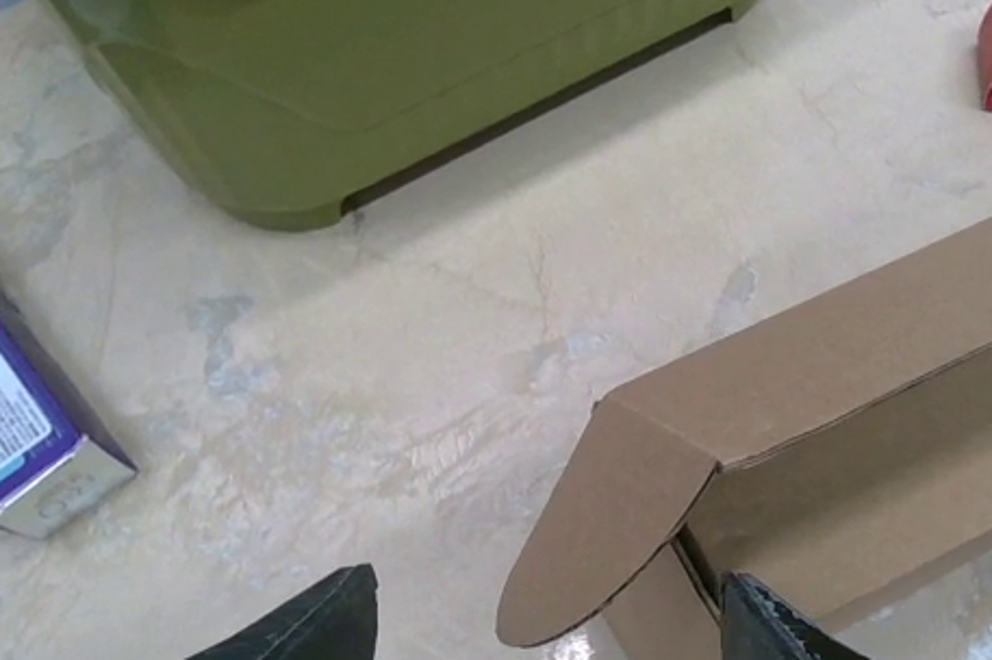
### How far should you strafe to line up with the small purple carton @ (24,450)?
21.1 centimeters to the left

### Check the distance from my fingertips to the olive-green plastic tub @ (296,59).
25.0 centimeters

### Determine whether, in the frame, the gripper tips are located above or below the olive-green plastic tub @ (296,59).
below

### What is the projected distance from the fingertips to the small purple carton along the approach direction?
13.7 centimeters

